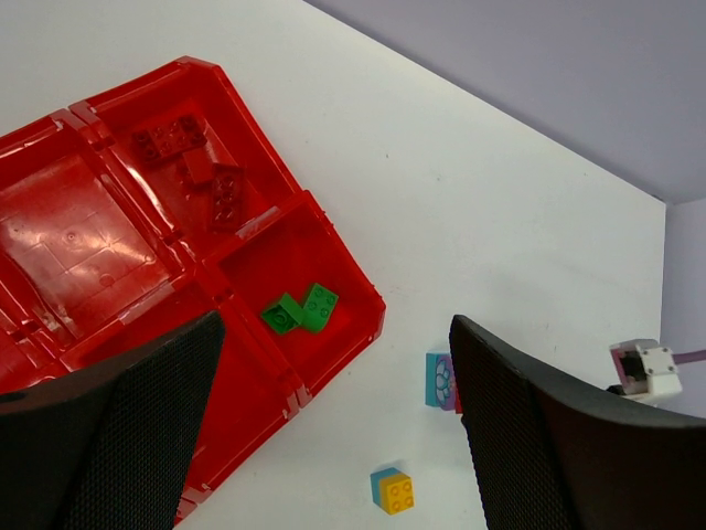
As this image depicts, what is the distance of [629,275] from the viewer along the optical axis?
73.6 cm

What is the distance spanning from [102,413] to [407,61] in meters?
0.592

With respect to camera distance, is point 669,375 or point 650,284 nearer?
point 669,375

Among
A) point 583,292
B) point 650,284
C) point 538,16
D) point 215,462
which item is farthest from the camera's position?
point 650,284

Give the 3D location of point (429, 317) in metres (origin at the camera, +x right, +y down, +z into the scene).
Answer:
(0.100, 0.063, 0.550)

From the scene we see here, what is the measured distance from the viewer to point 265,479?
17.39 inches

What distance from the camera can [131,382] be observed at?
0.090 m

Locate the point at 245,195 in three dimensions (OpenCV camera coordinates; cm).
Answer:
(-11.1, -7.5, 45.1)

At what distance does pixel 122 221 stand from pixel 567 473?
426mm

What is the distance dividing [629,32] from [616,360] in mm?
371

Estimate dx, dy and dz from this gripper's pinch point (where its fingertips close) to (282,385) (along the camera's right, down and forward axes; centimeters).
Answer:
(-5.4, 8.6, 23.0)

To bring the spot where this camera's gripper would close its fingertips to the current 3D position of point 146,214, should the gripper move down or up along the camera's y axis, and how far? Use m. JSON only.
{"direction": "up", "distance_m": 0.061}

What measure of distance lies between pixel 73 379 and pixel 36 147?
35.5cm

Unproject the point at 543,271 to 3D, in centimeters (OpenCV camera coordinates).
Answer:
(28.8, 0.5, 64.6)

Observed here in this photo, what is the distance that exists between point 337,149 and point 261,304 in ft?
0.670

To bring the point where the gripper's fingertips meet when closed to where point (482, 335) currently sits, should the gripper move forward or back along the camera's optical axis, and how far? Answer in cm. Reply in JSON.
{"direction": "back", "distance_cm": 2.9}

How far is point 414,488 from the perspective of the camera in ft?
1.691

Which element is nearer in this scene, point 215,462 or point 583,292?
point 215,462

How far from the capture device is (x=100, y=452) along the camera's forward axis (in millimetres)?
79

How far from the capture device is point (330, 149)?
51.2 centimetres

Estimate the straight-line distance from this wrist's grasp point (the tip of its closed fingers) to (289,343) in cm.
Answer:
32.4

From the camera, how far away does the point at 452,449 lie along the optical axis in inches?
21.45

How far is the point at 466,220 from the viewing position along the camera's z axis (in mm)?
591

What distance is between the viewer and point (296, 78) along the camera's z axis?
50.1 cm

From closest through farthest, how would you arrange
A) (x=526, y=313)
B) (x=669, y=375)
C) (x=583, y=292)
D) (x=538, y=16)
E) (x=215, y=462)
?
(x=669, y=375)
(x=215, y=462)
(x=538, y=16)
(x=526, y=313)
(x=583, y=292)

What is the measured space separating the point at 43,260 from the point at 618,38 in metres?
0.633

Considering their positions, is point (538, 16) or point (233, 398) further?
point (538, 16)
